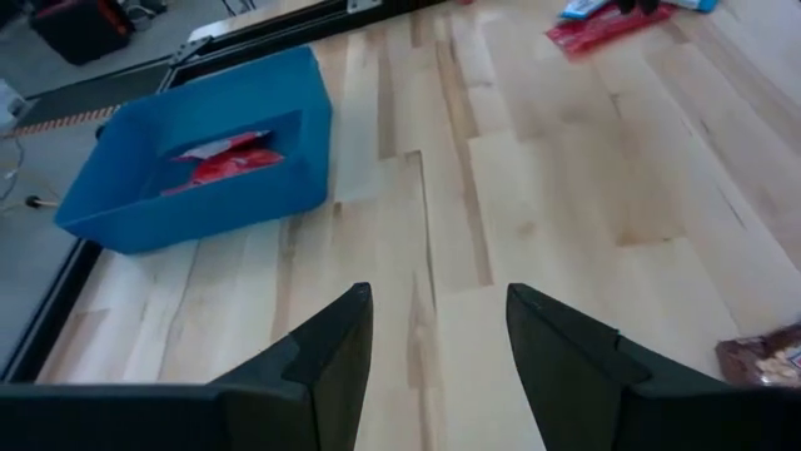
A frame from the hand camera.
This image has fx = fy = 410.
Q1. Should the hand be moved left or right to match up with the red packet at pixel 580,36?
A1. Right

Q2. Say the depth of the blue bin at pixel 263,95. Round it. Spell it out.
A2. Forty-seven centimetres

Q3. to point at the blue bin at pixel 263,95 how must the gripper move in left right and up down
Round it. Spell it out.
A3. Left: eighteen centimetres, up: four centimetres

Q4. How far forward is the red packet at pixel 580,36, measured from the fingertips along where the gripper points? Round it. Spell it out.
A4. Thirty-six centimetres

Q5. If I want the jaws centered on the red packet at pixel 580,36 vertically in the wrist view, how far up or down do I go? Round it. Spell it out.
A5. Up: ten centimetres

